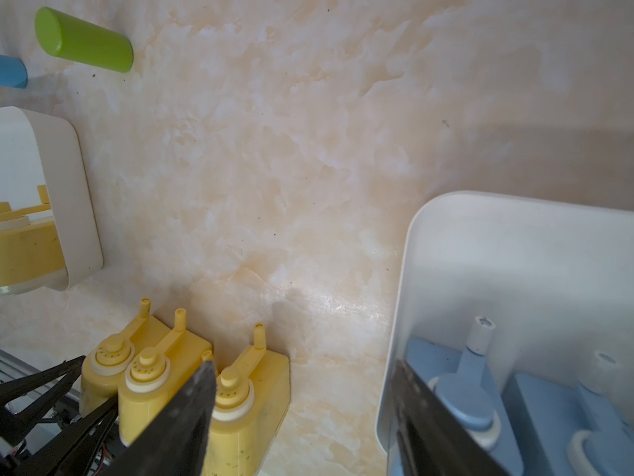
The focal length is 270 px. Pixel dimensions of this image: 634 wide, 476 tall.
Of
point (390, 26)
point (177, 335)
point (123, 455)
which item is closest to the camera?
point (123, 455)

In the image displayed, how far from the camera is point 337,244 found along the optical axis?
8.39 inches

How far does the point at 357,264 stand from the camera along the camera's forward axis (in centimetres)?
21.2

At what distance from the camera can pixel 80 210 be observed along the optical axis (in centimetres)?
28.3

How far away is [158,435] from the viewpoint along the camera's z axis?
0.206 ft

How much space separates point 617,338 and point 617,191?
0.082 meters

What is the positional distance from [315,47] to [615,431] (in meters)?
0.261

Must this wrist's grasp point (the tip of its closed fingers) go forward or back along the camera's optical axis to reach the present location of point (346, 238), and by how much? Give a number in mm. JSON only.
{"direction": "forward", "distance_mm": 113}

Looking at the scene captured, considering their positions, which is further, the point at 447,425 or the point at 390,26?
the point at 390,26

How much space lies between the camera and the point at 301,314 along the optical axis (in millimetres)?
242

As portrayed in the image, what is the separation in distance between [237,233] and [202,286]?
0.077 meters

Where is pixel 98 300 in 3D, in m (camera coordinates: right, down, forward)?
(-0.290, 0.078, 0.340)

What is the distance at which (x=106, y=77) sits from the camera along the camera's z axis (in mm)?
242

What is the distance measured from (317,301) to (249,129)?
14.6 centimetres

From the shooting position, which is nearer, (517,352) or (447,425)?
(447,425)

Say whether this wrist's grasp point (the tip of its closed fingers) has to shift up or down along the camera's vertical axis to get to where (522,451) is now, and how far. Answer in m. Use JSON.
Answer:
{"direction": "down", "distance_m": 0.064}

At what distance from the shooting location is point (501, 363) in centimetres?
19.4

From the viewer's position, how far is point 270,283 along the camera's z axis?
0.244m

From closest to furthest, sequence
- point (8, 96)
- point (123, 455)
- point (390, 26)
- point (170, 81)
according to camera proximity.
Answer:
point (123, 455)
point (390, 26)
point (170, 81)
point (8, 96)

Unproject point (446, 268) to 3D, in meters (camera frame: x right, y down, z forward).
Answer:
(0.089, 0.019, 0.189)

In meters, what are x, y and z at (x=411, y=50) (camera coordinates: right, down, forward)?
(0.058, -0.108, 0.164)

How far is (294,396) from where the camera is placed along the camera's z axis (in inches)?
10.66

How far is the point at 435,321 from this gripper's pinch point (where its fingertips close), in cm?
13.9

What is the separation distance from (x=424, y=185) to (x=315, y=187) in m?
0.077

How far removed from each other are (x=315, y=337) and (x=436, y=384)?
0.370 feet

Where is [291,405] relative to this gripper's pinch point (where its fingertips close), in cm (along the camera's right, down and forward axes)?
(-2.2, 11.2, 17.9)
